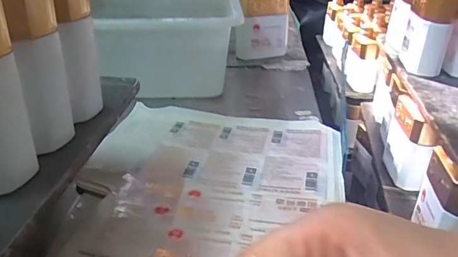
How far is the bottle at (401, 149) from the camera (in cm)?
73.9
